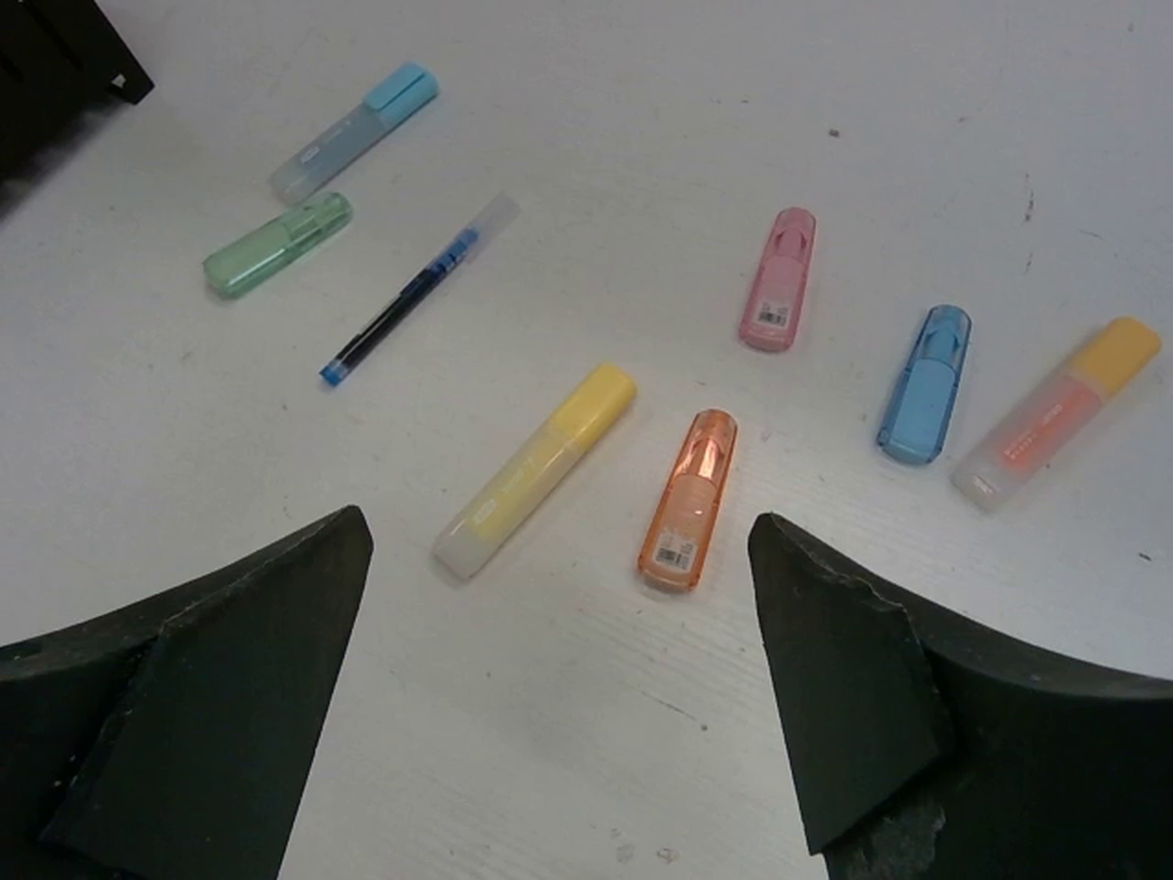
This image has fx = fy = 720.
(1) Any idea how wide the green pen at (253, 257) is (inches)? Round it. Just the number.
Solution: 1
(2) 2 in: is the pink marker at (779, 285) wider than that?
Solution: no
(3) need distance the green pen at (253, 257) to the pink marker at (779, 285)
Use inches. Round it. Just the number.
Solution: 11
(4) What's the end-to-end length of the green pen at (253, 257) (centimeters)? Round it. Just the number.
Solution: 8
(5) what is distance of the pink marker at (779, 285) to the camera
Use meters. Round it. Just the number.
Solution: 0.35
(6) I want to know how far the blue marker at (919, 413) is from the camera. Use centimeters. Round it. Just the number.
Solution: 32
